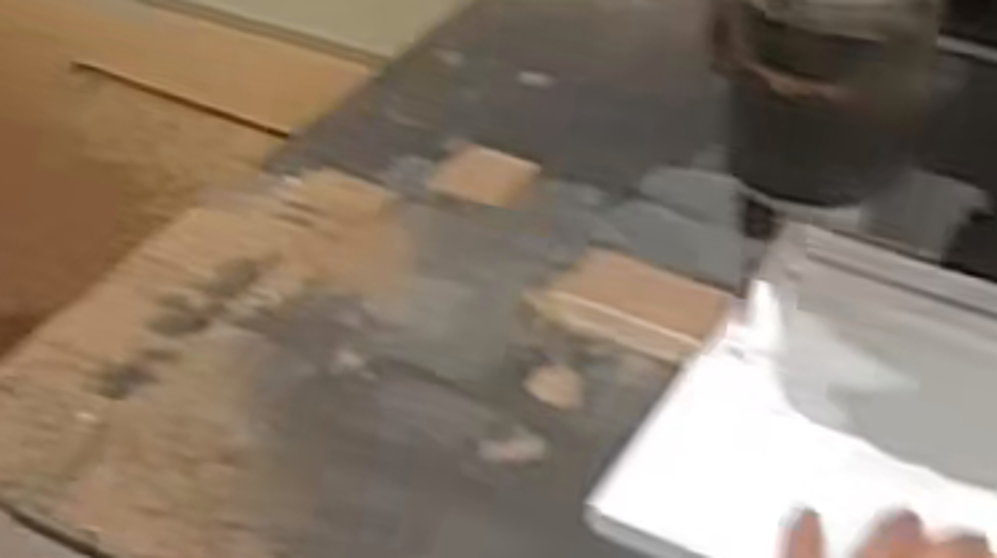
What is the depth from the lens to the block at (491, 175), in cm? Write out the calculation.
Edges: (439, 164), (529, 191)
Actual size across the view ≈ 4.7 cm
Size in pixels = √((529 - 439)² + (191 - 164)²) = 94 px
Focal length ≈ 1610 px
Distance from the camera = focal length · actual size / size in pixels = 1610 · 4.7 / 94 = 80.5 cm
